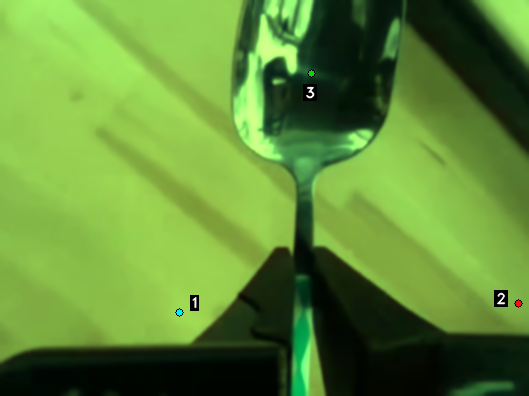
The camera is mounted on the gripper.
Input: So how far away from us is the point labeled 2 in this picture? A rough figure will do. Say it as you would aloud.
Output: Two hundred eighteen millimetres
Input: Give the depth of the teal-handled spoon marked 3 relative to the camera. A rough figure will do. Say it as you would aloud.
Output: Ninety-nine millimetres
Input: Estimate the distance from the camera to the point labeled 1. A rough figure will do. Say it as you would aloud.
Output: Two hundred twenty-five millimetres
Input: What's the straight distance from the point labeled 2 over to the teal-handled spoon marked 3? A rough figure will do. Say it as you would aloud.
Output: Two hundred two millimetres
